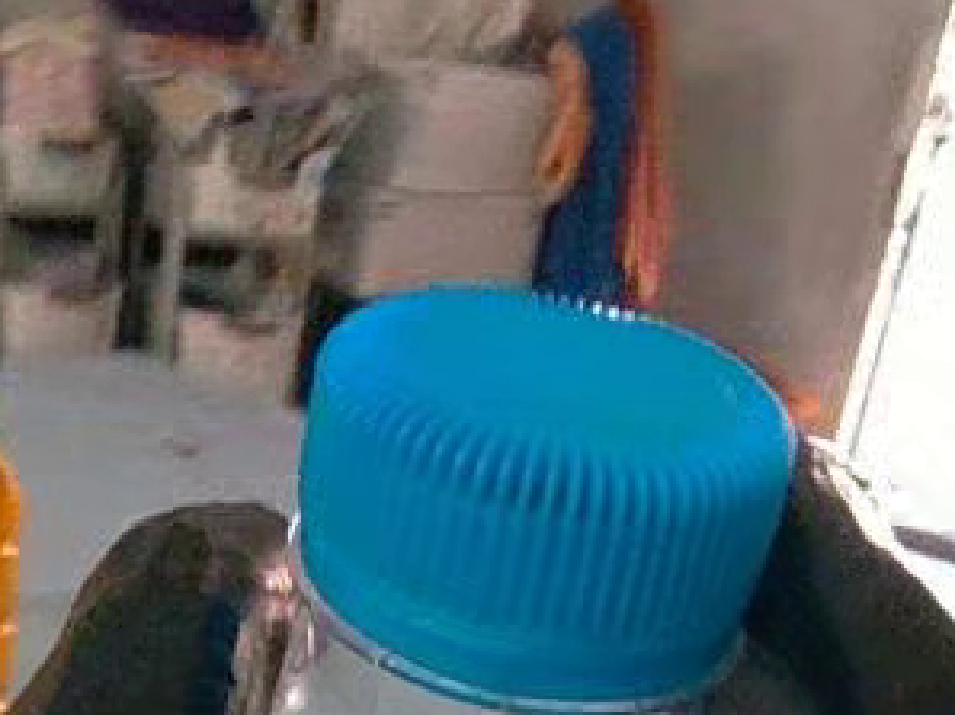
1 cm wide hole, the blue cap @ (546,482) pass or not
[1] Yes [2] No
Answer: 2
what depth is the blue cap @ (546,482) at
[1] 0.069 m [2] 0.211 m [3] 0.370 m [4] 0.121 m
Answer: 1
